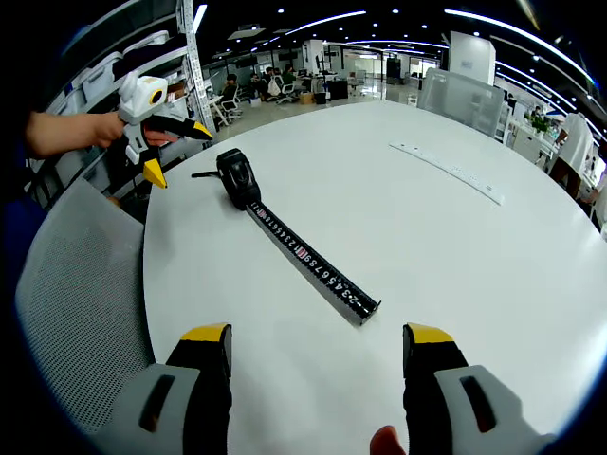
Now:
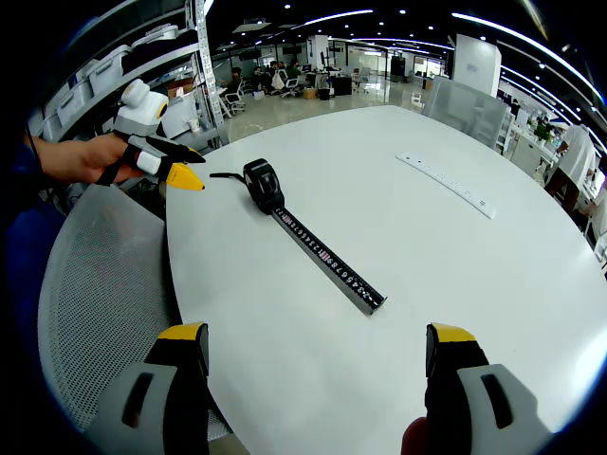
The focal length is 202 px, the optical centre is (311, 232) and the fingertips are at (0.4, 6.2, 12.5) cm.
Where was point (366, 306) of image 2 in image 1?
[353, 315]
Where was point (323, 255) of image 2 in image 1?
[300, 252]
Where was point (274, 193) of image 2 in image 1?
[247, 185]
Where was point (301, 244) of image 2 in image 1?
[275, 239]
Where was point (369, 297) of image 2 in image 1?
[357, 302]
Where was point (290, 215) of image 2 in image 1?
[266, 209]
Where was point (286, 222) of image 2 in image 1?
[261, 216]
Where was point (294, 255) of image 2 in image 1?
[269, 253]
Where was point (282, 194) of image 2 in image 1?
[257, 187]
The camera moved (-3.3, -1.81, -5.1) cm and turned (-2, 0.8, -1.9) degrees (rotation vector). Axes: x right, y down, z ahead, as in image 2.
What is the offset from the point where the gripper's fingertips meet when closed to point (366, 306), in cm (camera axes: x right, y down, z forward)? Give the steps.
Match in image 1: (353, 315)
Lens distortion: too large to triangulate
Depth ≈ 22.7 cm
Right of the camera ≈ 6.7 cm
Down from the camera ≈ 9.0 cm
From the fingertips = (right, down, depth) − fingertips = (6.7, 9.0, 22.7) − (0.4, 6.2, 12.5) = (6.3, 2.8, 10.2) cm
Is that point where the fingertips would close? no
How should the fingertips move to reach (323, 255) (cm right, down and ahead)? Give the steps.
Match in image 1: (300, 252)
Lens distortion: small
With the camera's turn undone = (300, 252) rotated by (2, -0.8, 1.9) degrees = (297, 244)
Disparity in x = 297 − 323 = -26 px
Pixels from centre = 297 − 311 = -14 px
Depth = (focal length × move right − pixels from centre × move ahead) ÷ disparity = (202 × (-3.3) − (-14) × (-5.1)) ÷ (-26) = (-666.6 − 71.4) ÷ (-26) = -738 ÷ (-26) = 28.4 cm
Right of the camera = (x − centre x) × depth ÷ focal length = (323 − 311) × 28.4 ÷ 202 = 1.7 cm
Down from the camera = (y − centre y) × depth ÷ focal length = (255 − 232) × 28.4 ÷ 202 = 3.2 cm
From the fingertips = (right, down, depth) − fingertips = (1.7, 3.2, 28.4) − (0.4, 6.2, 12.5) = (1.3, -3.0, 15.9) cm
Is that point where the fingertips would close? no
